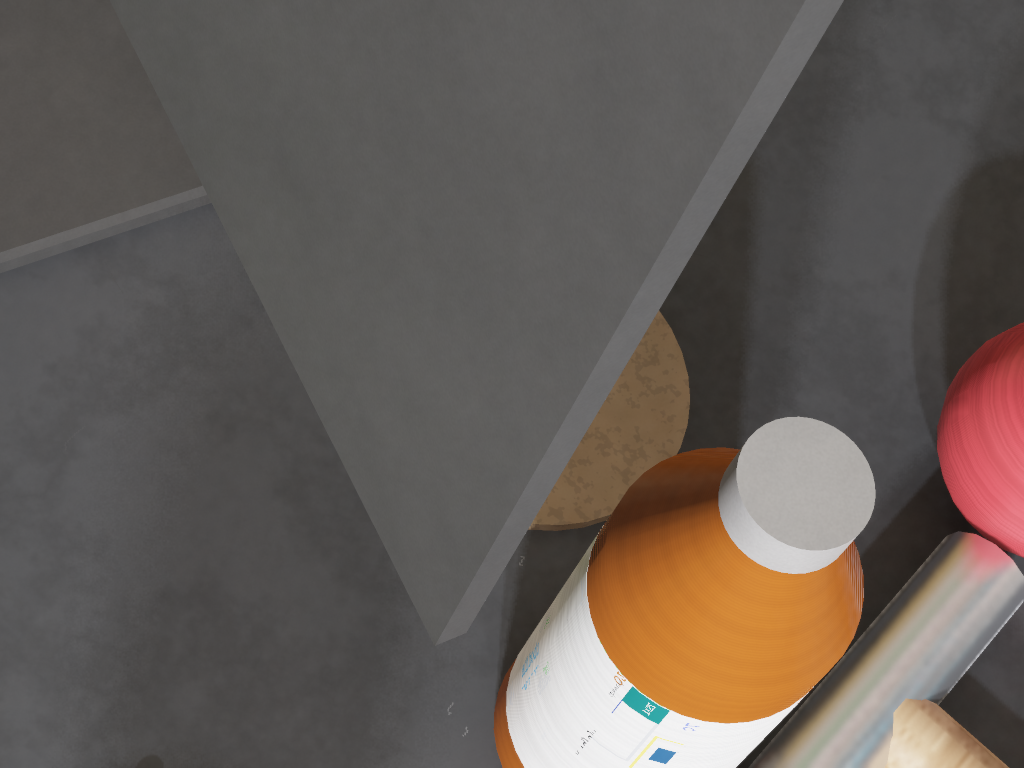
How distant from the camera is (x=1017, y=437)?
704mm

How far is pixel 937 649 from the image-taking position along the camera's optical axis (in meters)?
0.705

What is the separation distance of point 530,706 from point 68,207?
18.5 cm

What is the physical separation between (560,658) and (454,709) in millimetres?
71

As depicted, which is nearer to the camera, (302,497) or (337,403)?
(337,403)

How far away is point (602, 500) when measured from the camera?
727 millimetres

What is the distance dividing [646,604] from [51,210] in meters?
0.223

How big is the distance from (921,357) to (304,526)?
0.616ft

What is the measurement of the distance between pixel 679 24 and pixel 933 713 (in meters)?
0.336

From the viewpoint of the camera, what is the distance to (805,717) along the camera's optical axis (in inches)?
27.34

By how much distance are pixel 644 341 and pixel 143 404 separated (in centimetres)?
13.9

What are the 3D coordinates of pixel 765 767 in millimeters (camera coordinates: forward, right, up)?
(685, 64, -97)

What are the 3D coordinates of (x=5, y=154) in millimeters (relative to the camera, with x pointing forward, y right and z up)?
(725, -135, 61)

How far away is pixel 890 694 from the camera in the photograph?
2.284 ft

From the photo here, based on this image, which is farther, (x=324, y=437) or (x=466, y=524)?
(x=324, y=437)

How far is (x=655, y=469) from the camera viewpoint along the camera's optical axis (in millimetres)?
607

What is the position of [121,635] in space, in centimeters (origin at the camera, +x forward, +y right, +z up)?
(68.5, -9.8, -6.3)

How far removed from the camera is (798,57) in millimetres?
389

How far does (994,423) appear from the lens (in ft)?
2.322

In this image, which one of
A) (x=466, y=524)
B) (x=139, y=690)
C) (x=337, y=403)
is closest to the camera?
(x=466, y=524)

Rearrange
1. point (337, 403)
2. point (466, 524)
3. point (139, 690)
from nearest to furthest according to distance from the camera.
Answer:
1. point (466, 524)
2. point (337, 403)
3. point (139, 690)

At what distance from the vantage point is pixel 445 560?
1.884 feet
